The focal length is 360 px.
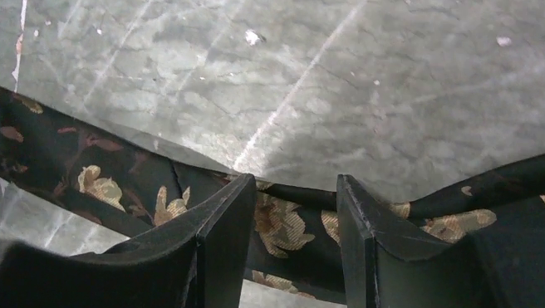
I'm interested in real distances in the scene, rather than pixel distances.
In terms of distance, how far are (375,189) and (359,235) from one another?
0.222ft

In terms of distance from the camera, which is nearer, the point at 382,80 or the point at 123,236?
the point at 382,80

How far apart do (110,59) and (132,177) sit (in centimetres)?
5.6

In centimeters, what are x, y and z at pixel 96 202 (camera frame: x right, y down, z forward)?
(-8.3, 2.3, 18.2)

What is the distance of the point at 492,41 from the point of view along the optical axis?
12.3cm

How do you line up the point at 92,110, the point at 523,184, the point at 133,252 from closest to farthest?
the point at 133,252
the point at 523,184
the point at 92,110

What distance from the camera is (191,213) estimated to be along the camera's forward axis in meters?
0.10

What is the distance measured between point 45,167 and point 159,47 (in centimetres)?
8.4

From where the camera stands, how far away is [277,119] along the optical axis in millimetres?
155

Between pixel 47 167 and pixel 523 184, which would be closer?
pixel 523 184

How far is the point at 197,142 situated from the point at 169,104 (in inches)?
0.86

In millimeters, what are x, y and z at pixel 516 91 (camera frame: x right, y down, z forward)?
(91, -23, 124)

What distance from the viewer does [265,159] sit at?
161mm

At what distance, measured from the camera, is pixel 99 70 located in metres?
0.18

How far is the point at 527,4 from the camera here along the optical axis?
0.384ft

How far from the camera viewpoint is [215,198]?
0.378ft

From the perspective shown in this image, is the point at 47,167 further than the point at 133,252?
Yes

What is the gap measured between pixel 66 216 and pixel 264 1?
153 millimetres

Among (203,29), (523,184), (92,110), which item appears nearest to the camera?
(523,184)

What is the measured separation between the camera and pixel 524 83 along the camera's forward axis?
123 millimetres

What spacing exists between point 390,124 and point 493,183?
44 mm

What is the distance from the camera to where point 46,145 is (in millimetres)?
186

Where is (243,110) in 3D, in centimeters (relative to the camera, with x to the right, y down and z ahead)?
(-1.3, -1.9, 16.0)
